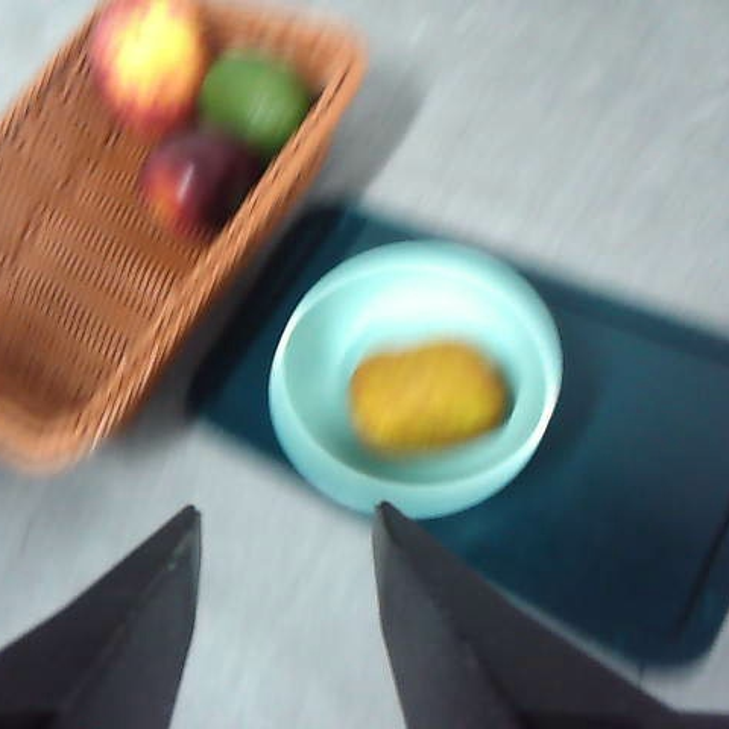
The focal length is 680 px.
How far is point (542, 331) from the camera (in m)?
0.286
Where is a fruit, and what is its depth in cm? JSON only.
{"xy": [252, 97], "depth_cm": 37.9}
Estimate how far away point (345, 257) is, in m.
0.389
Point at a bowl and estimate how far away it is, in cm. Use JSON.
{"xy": [401, 295], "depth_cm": 32.8}
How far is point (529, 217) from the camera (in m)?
0.375
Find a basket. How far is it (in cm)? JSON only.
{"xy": [31, 296], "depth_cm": 42.1}
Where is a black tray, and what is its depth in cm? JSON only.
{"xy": [624, 530], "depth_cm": 30.1}
